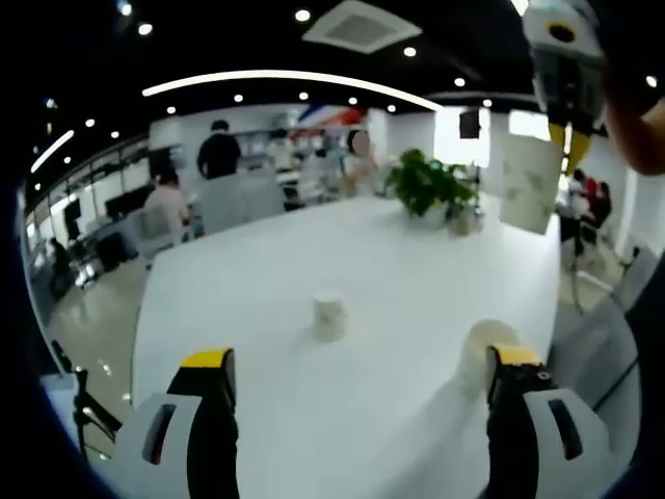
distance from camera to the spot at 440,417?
It's roughly 22.2 cm from the lens.

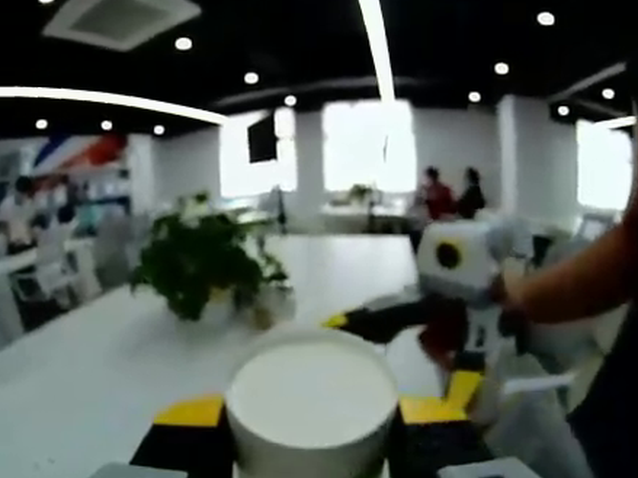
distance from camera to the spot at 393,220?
It's roughly 314.9 cm from the lens.

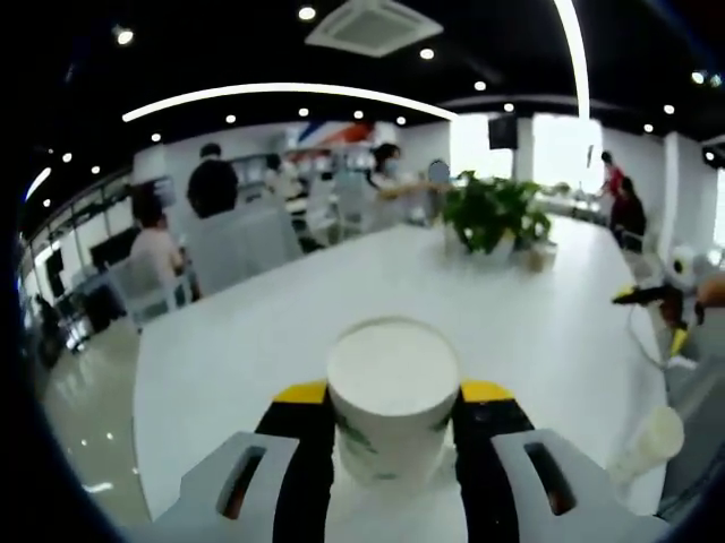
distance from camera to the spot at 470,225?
It's roughly 68.9 cm from the lens.

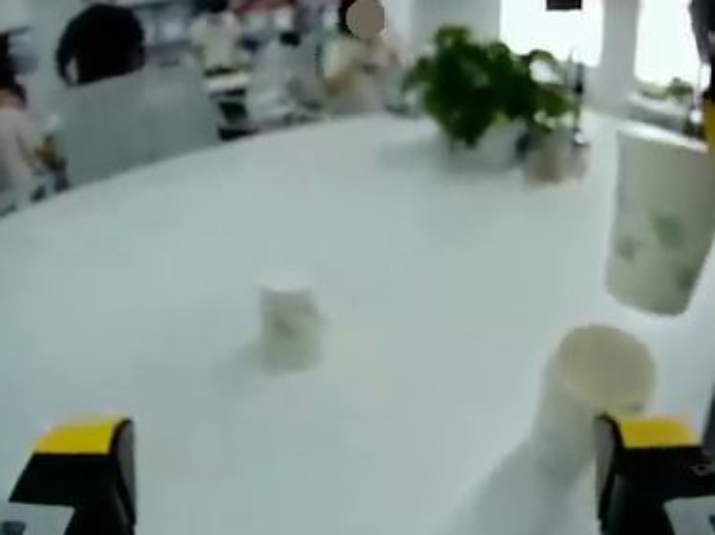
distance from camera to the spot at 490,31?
It's roughly 525.8 cm from the lens.

